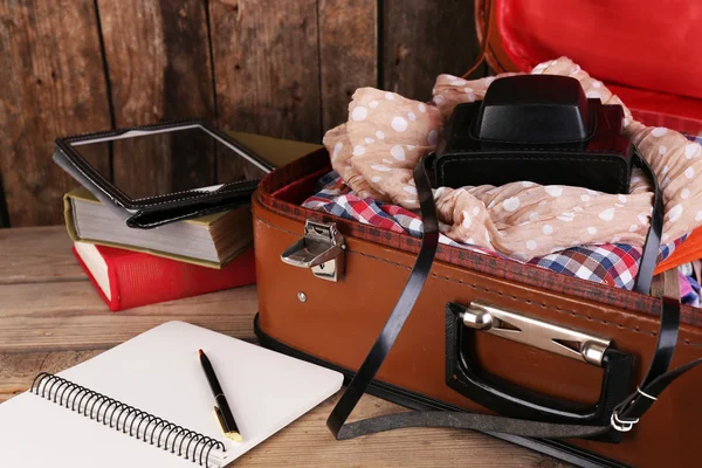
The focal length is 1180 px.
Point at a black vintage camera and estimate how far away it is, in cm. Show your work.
Pixel: (535, 138)
Endpoints: (446, 136), (631, 145)
Size in pixels = √((631 - 446)² + (145 - 136)²) = 185 px
Actual size ≈ 14.1 cm
Distance = focal length · actual size / size in pixels = 1180 · 14.1 / 185 = 89.9 cm
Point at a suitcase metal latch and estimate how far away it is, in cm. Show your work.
Pixel: (318, 250)
Endpoints: (291, 245), (343, 257)
Size in pixels = √((343 - 291)² + (257 - 245)²) = 53 px
Actual size ≈ 4.0 cm
Distance = focal length · actual size / size in pixels = 1180 · 4.0 / 53 = 89.1 cm
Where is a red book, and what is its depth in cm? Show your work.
Pixel: (157, 275)
Endpoints: (87, 273), (255, 280)
Size in pixels = √((255 - 87)² + (280 - 273)²) = 168 px
Actual size ≈ 15.1 cm
Distance = focal length · actual size / size in pixels = 1180 · 15.1 / 168 = 106.1 cm
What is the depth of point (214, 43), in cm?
123.8
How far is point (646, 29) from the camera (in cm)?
105.6
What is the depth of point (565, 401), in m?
0.814
